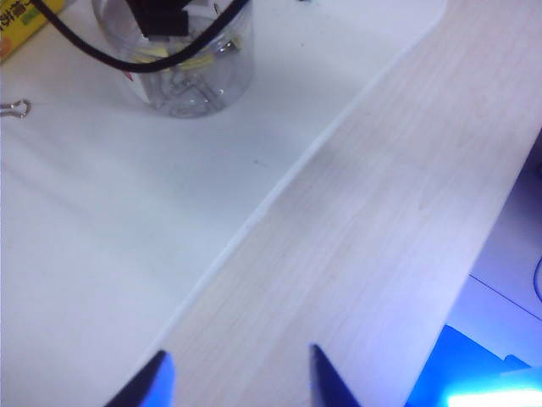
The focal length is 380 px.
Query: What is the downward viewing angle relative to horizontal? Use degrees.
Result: 69
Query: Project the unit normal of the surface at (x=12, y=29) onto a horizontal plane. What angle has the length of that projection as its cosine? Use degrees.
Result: 8
